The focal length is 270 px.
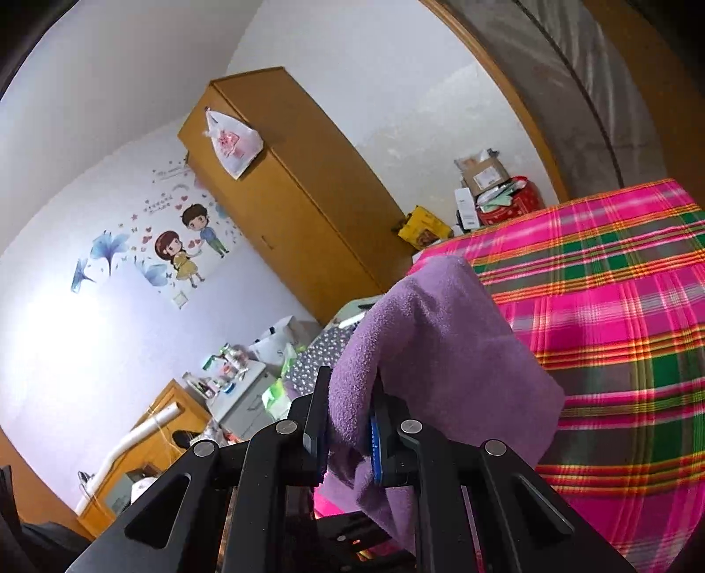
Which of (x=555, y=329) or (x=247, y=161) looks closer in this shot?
(x=555, y=329)

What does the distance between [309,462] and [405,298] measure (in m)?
0.09

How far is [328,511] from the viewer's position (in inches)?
10.97

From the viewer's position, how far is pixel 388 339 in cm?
11.2

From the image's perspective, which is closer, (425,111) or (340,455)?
(340,455)

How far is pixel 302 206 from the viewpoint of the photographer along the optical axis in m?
1.28

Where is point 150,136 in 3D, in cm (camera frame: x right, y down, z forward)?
(-162.0, -133.8, 141.8)

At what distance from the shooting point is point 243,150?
1085 millimetres

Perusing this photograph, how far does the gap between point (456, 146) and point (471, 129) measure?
0.13 metres

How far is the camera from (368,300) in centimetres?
111.5

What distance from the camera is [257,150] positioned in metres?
1.11

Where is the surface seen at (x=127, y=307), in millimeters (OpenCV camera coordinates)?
(-1420, 26, 1288)

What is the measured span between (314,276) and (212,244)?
2.740ft

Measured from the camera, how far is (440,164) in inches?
51.08

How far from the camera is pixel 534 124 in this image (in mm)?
845

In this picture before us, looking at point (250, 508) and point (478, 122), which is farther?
point (478, 122)

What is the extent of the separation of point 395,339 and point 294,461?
6.6 cm

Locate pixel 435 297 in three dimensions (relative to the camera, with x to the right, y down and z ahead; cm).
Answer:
(4.3, -0.3, 13.5)

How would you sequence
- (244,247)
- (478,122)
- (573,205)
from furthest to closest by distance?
1. (244,247)
2. (478,122)
3. (573,205)

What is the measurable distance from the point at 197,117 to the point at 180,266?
975 millimetres

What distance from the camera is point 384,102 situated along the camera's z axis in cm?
120.3

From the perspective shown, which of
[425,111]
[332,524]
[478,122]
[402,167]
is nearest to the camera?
[332,524]

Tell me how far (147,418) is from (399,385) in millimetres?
1745
